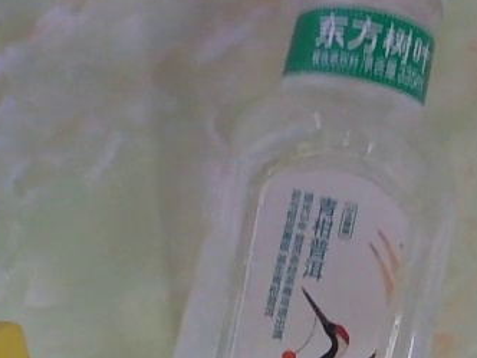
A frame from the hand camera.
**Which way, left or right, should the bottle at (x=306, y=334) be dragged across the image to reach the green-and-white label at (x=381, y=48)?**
right

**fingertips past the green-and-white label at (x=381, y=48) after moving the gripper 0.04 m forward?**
no

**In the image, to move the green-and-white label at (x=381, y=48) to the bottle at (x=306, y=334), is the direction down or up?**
down

